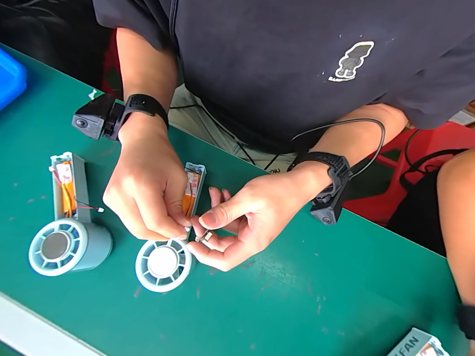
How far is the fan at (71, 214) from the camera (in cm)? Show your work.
Endpoints: (76, 155), (47, 276)
Actual span ~ 15.0 cm
Span in the image = sqrt((76 - 47)**2 + (276 - 155)**2) = 124 px
Focal length ~ 210 px
Depth = focal length * actual span / span in the image = 210 * 15.0 / 124 = 25.4 cm
